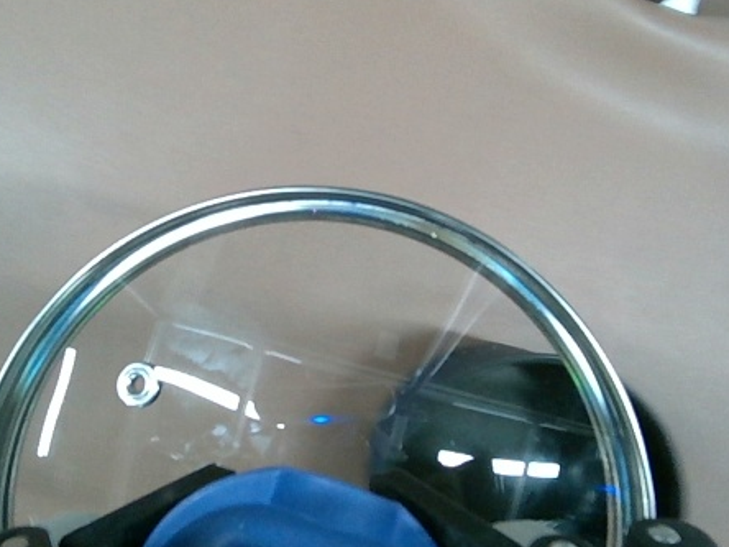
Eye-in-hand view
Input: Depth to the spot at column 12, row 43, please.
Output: 383 millimeters
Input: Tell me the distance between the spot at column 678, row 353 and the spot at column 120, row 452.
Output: 371 millimeters
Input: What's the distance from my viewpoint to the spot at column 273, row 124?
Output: 403 millimeters
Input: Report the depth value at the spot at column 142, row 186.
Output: 394 millimeters
